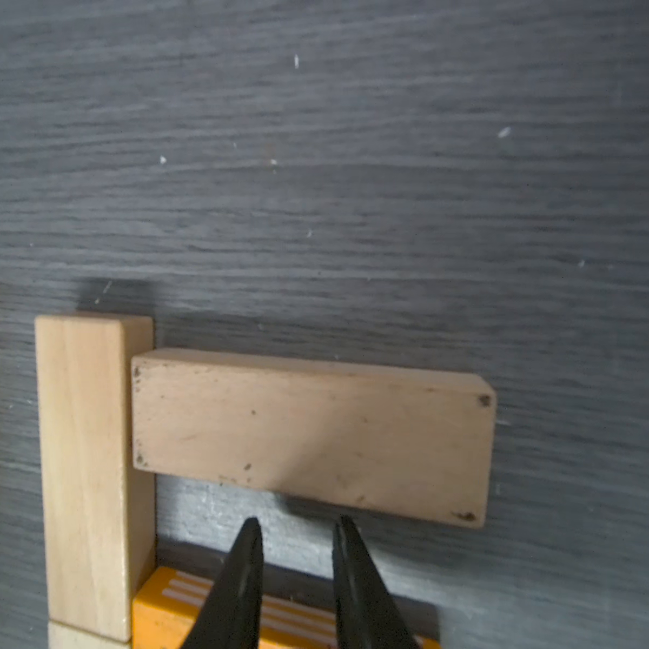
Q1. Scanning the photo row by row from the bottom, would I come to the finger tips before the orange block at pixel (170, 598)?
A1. No.

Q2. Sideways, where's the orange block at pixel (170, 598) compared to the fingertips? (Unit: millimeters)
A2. Something like 41 millimeters left.

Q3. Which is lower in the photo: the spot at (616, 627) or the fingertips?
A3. The spot at (616, 627) is lower in the photo.

